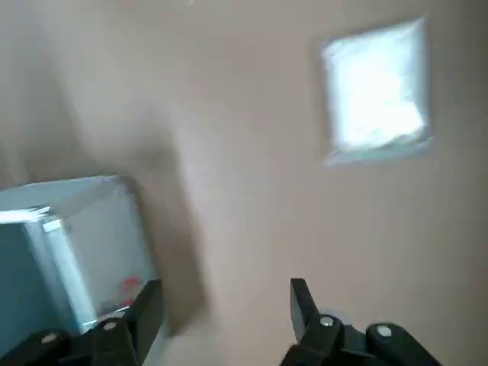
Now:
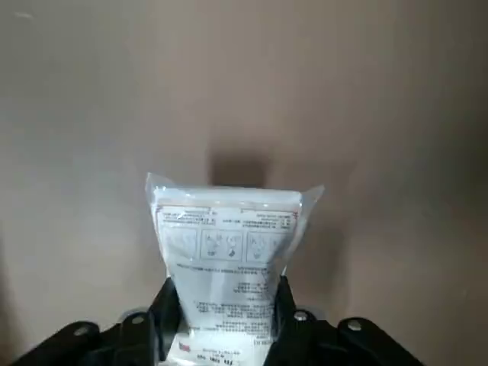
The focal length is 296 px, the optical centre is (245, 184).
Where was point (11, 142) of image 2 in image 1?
[171, 92]
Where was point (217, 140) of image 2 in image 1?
[308, 64]
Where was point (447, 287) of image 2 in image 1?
[473, 136]
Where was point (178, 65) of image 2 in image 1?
[279, 20]
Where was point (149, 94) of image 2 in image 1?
[261, 42]
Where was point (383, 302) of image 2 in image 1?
[430, 155]
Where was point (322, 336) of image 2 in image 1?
on the gripper
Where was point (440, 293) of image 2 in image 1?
[469, 140]
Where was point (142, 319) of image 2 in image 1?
on the gripper
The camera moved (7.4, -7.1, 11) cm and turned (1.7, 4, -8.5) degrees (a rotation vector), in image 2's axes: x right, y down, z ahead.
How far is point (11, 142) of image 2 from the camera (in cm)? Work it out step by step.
In image 1: (171, 92)
Lens distortion: small
Without the rotation = (171, 92) rotated by (-1.7, -4, 8.5) degrees = (164, 88)
Shift in x = 164 − 11 = 153 px
Pixels from centre = 164 − 245 = -81 px
Depth = (focal length × move right − pixels from centre × move ahead) ÷ shift = (296 × 7.4 − (-81) × 11) ÷ 153 = (2190.4 − (-891)) ÷ 153 = 3081.4 ÷ 153 = 20.1 cm
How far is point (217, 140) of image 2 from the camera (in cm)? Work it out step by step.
In image 1: (308, 64)
Lens distortion: small
Without the rotation = (308, 64) rotated by (-1.7, -4, 8.5) degrees = (302, 84)
Shift in x = 302 − 217 = 85 px
Pixels from centre = 302 − 245 = 57 px
Depth = (focal length × move right − pixels from centre × move ahead) ÷ shift = (296 × 7.4 − 57 × 11) ÷ 85 = (2190.4 − 627) ÷ 85 = 1563.4 ÷ 85 = 18.4 cm
